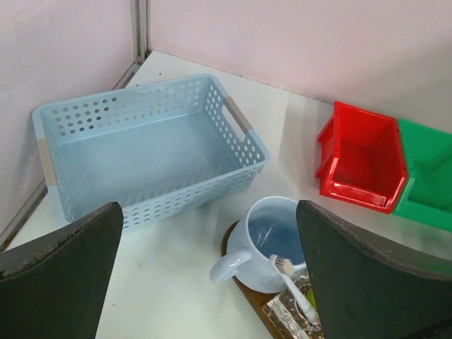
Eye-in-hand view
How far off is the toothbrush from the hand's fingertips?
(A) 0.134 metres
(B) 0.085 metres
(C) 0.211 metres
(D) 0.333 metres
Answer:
(A)
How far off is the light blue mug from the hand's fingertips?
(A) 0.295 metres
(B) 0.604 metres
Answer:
(A)
